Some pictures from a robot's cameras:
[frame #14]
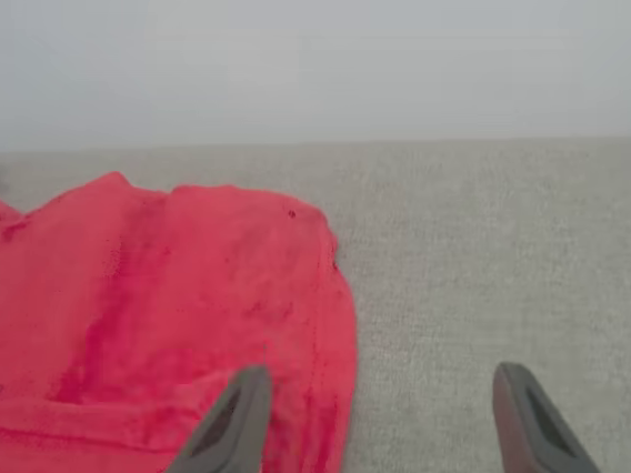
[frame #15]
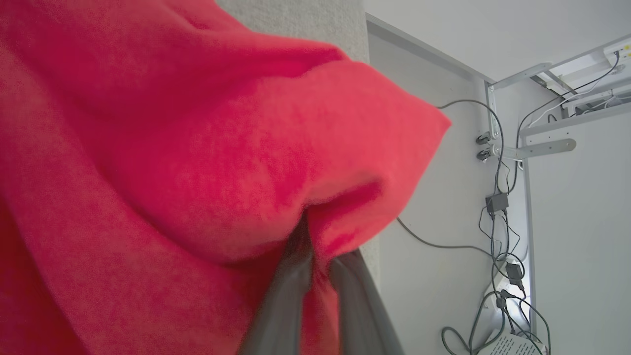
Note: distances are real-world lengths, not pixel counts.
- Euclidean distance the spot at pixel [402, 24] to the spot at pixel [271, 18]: 62.6 cm
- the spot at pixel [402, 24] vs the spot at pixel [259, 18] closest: the spot at pixel [259, 18]
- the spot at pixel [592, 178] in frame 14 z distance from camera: 30.4 cm
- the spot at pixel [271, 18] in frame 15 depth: 19.8 cm
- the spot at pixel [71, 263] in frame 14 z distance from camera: 27.8 cm
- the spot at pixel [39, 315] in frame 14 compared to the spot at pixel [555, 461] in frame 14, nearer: the spot at pixel [555, 461] in frame 14
